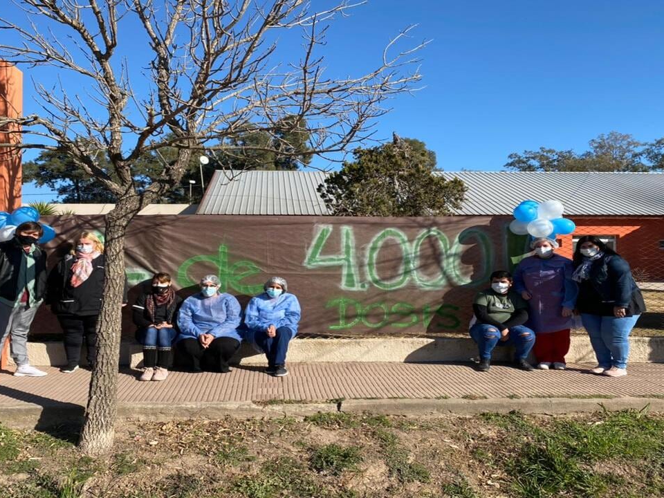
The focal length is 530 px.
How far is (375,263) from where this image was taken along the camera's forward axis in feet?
20.6

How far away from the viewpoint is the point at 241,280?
6.14 meters

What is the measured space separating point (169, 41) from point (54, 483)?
9.94 feet

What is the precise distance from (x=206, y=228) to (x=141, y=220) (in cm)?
75

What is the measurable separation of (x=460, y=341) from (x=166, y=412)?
3.31m

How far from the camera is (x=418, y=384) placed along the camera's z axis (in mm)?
4977

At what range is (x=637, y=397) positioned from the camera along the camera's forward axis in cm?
461

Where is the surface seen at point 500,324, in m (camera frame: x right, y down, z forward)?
(1.76, 0.79, 5.63)

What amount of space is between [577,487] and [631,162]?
53.7 m

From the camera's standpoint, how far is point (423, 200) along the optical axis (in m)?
9.88

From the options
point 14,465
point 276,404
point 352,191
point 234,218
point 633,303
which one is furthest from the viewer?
point 352,191

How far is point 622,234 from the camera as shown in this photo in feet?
62.2

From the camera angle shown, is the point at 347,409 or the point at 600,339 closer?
the point at 347,409

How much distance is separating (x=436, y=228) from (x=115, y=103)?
3927 millimetres

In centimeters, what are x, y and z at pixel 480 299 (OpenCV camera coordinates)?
(157, 54, 569)

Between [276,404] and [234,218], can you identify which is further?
[234,218]

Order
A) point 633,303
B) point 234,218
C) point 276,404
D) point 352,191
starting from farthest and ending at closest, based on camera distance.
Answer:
point 352,191
point 234,218
point 633,303
point 276,404

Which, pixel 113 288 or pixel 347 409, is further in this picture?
pixel 347 409

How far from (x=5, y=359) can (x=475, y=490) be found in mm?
4952

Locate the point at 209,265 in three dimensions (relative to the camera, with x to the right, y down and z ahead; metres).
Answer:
(-1.43, 0.19, 6.12)

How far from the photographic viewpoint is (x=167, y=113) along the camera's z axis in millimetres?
3392

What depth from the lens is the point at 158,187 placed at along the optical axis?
3.75 metres

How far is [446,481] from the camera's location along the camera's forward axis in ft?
11.0
